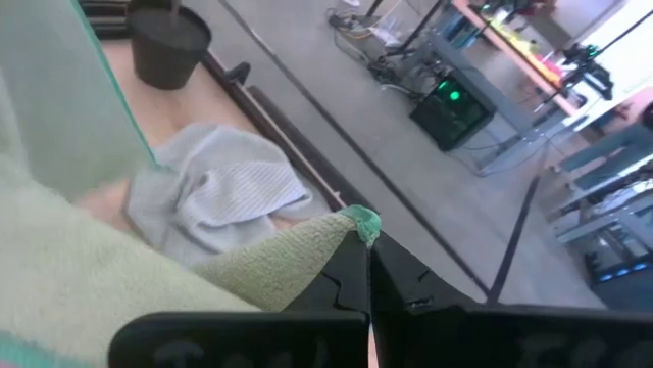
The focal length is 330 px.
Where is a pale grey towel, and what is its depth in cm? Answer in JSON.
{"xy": [202, 200], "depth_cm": 44.2}
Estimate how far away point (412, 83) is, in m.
3.030
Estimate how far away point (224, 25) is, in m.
2.258
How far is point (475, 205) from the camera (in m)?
2.503
